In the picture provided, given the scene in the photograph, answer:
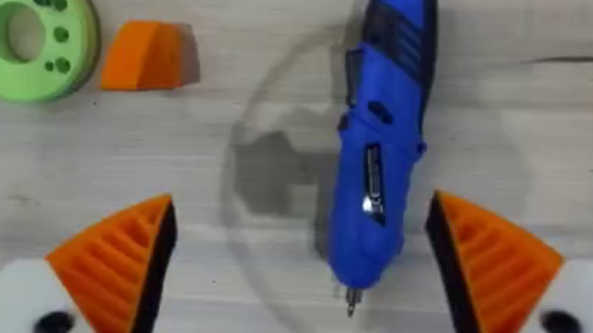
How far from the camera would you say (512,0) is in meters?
0.341

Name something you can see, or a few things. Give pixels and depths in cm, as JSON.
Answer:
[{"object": "lime-green disc", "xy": [23, 31], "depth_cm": 35.6}, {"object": "blue screwdriver", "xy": [382, 149], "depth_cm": 31.7}]

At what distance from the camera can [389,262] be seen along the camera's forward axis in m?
0.337

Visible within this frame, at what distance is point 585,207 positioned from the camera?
1.184 feet

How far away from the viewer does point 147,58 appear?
0.930ft

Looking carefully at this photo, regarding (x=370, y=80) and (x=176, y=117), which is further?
(x=176, y=117)

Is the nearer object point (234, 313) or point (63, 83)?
point (63, 83)

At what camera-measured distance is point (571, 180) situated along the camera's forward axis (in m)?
0.358

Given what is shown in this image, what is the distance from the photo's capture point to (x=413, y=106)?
318 millimetres

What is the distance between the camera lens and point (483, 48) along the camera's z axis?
34.7 centimetres

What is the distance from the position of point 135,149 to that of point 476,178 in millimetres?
234

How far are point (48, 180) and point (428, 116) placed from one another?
26.7 cm

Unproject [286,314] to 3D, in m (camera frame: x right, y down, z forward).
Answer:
(-0.007, 0.108, 0.383)

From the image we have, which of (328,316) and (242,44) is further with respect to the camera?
(328,316)

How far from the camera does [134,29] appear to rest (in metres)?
0.300

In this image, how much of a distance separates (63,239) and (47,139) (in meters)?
0.073

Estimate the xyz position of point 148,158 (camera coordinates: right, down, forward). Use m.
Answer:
(-0.103, -0.005, 0.368)

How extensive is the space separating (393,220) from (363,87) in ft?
0.274
